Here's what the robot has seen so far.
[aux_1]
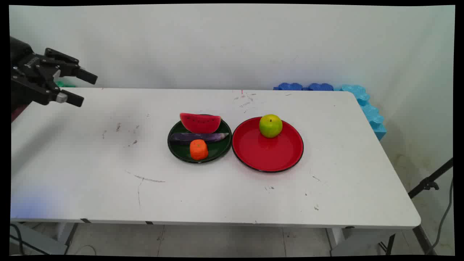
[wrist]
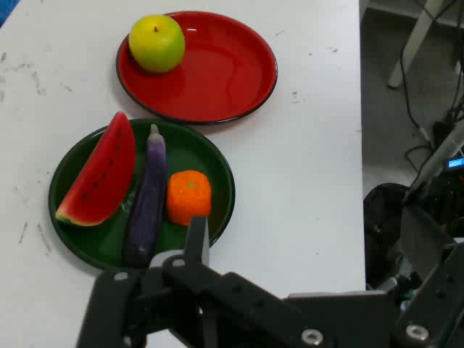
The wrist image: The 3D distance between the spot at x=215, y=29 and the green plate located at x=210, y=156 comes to ten inches.
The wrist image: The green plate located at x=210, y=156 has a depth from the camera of twenty-three inches.
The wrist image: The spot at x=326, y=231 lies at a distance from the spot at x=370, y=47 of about sixty inches.
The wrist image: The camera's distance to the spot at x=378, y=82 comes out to seventy inches.
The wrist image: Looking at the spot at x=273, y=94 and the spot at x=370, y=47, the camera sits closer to the spot at x=273, y=94.
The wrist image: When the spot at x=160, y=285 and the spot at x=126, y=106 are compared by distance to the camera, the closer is the spot at x=160, y=285.
